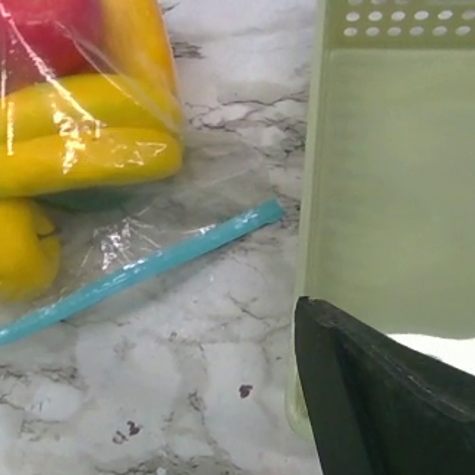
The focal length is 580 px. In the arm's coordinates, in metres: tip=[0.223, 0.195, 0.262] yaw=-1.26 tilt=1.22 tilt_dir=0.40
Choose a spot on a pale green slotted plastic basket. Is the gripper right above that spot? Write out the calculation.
Pale green slotted plastic basket: at (461, 219)
Spot straight below the gripper: (234, 393)
Offset right in the image ~ 0.156 m
Offset up in the image ~ 0.105 m
Image right, in the arm's axes = (cos(yaw), sin(yaw)) = (cos(-1.26), sin(-1.26)) = (0.306, -0.952)
Image up, in the arm's axes = (-sin(yaw), cos(yaw)) = (0.952, 0.306)
Move = offset right * image right + offset up * image up = 0.156 * (0.306, -0.952) + 0.105 * (0.952, 0.306) = (0.148, -0.116) m
Target = tip + move = (0.223, 0.195) + (0.148, -0.116) = (0.371, 0.079) m
Distance to move = sqrt(0.148**2 + (-0.116)**2) = 0.188 m
Lined up (within 0.02 m)? 0.188 >= 0.02, so no
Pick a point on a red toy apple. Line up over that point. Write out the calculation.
Red toy apple: at (40, 13)
Spot straight below the gripper: (234, 393)
Offset right in the image ~ -0.083 m
Offset up in the image ~ 0.202 m
Image right, in the arm's axes = (cos(yaw), sin(yaw)) = (cos(-1.26), sin(-1.26)) = (0.306, -0.952)
Image up, in the arm's axes = (-sin(yaw), cos(yaw)) = (0.952, 0.306)
Move = offset right * image right + offset up * image up = -0.083 * (0.306, -0.952) + 0.202 * (0.952, 0.306) = (0.167, 0.141) m
Target = tip + move = (0.223, 0.195) + (0.167, 0.141) = (0.390, 0.336) m
Distance to move = sqrt(0.167**2 + 0.141**2) = 0.219 m
Lined up already (within 0.02 m)? 0.219 >= 0.02, so no
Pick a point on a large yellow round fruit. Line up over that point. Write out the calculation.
Large yellow round fruit: at (0, 245)
Spot straight below the gripper: (234, 393)
Offset right in the image ~ -0.134 m
Offset up in the image ~ 0.088 m
Image right, in the arm's axes = (cos(yaw), sin(yaw)) = (cos(-1.26), sin(-1.26)) = (0.306, -0.952)
Image up, in the arm's axes = (-sin(yaw), cos(yaw)) = (0.952, 0.306)
Move = offset right * image right + offset up * image up = -0.134 * (0.306, -0.952) + 0.088 * (0.952, 0.306) = (0.043, 0.154) m
Target = tip + move = (0.223, 0.195) + (0.043, 0.154) = (0.266, 0.349) m
Distance to move = sqrt(0.043**2 + 0.154**2) = 0.160 m
Lined up already (within 0.02 m)? 0.160 >= 0.02, so no
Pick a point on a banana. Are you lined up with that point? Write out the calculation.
Banana: at (115, 156)
Spot straight below the gripper: (234, 393)
Offset right in the image ~ -0.055 m
Offset up in the image ~ 0.134 m
Image right, in the arm's axes = (cos(yaw), sin(yaw)) = (cos(-1.26), sin(-1.26)) = (0.306, -0.952)
Image up, in the arm's axes = (-sin(yaw), cos(yaw)) = (0.952, 0.306)
Move = offset right * image right + offset up * image up = -0.055 * (0.306, -0.952) + 0.134 * (0.952, 0.306) = (0.111, 0.093) m
Target = tip + move = (0.223, 0.195) + (0.111, 0.093) = (0.334, 0.288) m
Distance to move = sqrt(0.111**2 + 0.093**2) = 0.145 m
Lined up (within 0.02 m)? 0.145 >= 0.02, so no
